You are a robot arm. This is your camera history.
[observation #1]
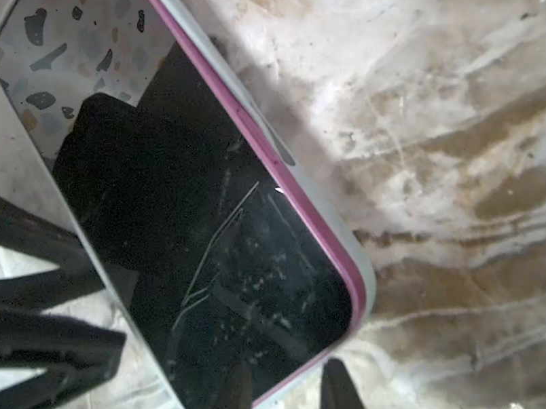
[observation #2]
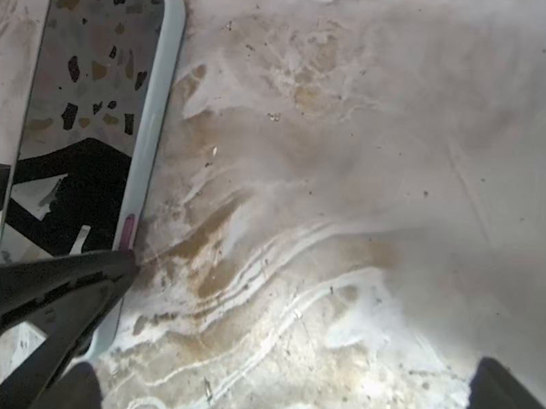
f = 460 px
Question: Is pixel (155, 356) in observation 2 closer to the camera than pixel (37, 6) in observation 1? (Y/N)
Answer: N

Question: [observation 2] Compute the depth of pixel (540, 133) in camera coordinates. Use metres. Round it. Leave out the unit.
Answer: 0.12

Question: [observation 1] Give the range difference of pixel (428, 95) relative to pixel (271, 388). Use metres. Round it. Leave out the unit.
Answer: -0.02

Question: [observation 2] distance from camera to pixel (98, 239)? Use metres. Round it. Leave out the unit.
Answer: 0.19

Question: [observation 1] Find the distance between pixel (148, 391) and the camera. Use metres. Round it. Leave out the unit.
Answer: 0.17

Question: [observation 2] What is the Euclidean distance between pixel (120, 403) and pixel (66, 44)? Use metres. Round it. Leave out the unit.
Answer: 0.14

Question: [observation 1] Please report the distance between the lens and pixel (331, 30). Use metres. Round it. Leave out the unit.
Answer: 0.12

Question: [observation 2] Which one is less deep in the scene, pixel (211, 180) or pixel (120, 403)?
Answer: pixel (211, 180)

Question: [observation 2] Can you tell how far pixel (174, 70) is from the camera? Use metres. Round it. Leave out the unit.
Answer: 0.18

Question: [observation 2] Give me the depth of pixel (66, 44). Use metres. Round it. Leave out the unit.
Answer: 0.19

